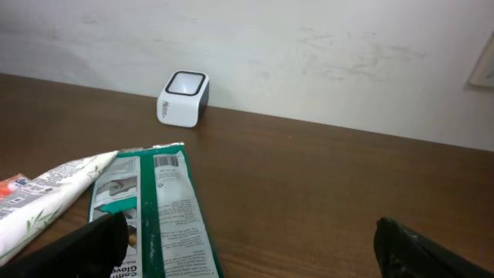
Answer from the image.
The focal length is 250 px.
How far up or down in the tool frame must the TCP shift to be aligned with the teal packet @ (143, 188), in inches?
Shift 5 in down.
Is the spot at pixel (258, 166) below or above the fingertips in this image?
The spot at pixel (258, 166) appears above the fingertips in the image.
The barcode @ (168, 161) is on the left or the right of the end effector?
The barcode @ (168, 161)? left.
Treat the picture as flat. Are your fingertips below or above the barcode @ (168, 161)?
In the picture, the fingertips are below the barcode @ (168, 161).
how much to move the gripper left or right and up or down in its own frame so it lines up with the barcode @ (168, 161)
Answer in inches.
Move 5 in left and 5 in down.
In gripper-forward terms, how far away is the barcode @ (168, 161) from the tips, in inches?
I'd say 11 in.
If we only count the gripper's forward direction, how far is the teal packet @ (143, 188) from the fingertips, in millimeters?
208 mm or so.
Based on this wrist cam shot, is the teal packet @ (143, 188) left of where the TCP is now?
yes
